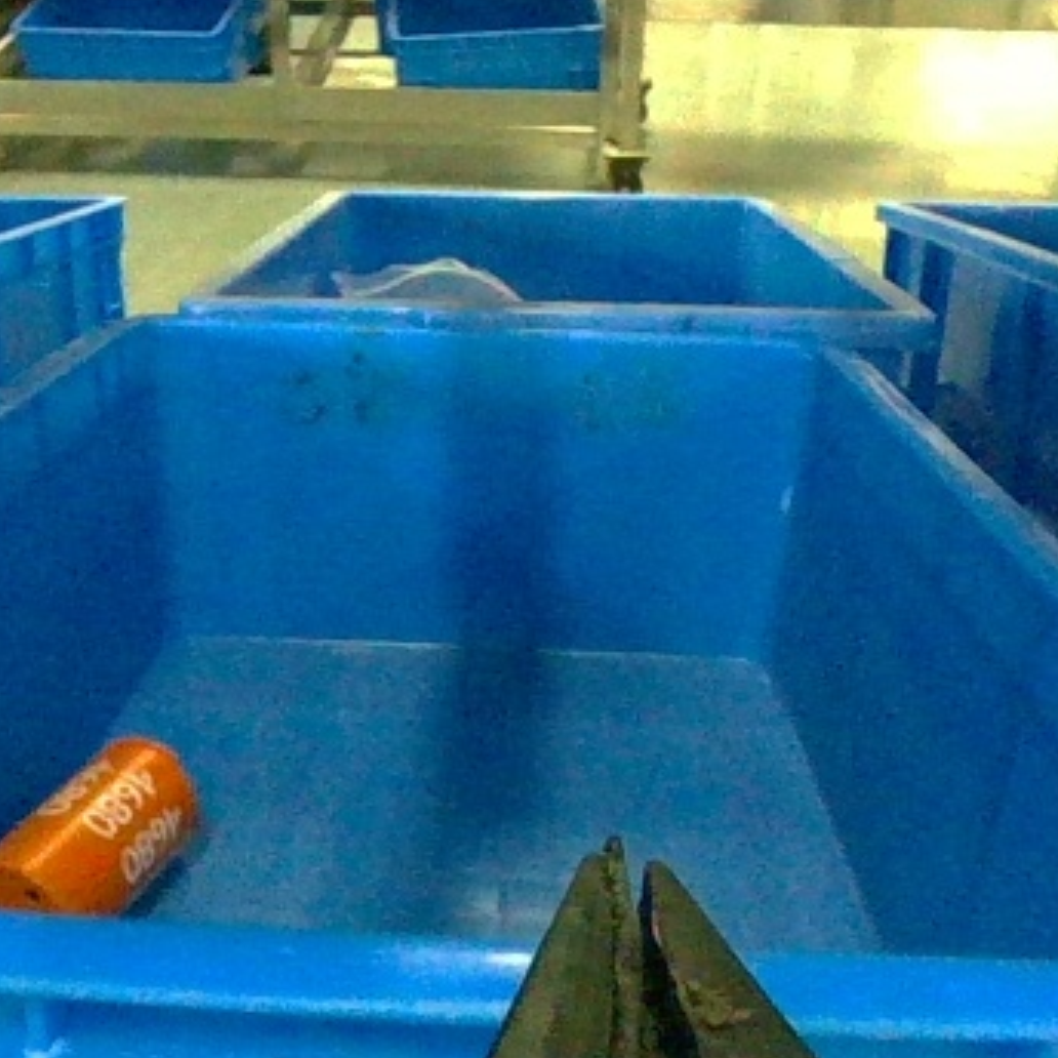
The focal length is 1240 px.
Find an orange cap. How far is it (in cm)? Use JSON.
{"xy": [81, 825], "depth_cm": 40.2}
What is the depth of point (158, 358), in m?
0.553
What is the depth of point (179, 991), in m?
0.160
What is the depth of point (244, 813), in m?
0.481
